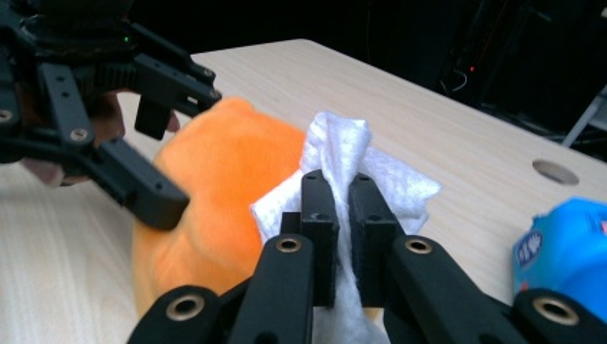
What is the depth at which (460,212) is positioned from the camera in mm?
299

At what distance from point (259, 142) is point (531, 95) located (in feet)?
6.81

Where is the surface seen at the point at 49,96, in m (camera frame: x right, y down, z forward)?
(-0.106, -0.031, 0.129)

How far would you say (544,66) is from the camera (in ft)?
5.30

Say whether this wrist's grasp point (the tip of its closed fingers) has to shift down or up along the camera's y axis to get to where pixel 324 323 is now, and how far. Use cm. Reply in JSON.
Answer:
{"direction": "down", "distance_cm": 3.1}

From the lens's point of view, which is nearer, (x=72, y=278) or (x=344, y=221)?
(x=344, y=221)

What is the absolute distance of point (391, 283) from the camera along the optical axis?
6.9 centimetres

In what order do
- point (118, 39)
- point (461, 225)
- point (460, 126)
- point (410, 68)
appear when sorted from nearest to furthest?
point (118, 39) → point (461, 225) → point (460, 126) → point (410, 68)

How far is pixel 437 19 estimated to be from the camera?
4.784 feet

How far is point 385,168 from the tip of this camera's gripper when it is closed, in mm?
23

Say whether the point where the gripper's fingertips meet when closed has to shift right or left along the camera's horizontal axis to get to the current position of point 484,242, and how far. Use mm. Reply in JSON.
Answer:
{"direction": "right", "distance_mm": 150}

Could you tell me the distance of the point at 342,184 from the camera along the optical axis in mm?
94

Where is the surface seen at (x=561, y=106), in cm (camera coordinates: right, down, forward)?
(144.4, -36.3, 172.2)

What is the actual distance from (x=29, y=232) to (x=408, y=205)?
0.28 metres

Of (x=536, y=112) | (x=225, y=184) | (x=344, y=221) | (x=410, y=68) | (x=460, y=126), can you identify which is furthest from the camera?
(x=536, y=112)

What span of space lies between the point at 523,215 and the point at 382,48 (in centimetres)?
149.0

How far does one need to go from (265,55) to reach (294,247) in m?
0.60

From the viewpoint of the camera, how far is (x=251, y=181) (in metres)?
0.12

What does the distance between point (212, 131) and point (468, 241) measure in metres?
0.24

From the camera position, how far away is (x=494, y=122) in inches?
18.37

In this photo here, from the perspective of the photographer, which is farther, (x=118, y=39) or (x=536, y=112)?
(x=536, y=112)

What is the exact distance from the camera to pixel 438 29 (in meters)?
1.48

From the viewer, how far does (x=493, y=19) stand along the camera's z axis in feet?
5.48

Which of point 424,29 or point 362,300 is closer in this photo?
point 362,300

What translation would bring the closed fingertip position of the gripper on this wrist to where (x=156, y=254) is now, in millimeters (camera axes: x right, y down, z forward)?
(-63, 24, 3)

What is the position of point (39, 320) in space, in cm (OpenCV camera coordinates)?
(-15.8, 8.9, 18.5)

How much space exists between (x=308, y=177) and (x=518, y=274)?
212mm
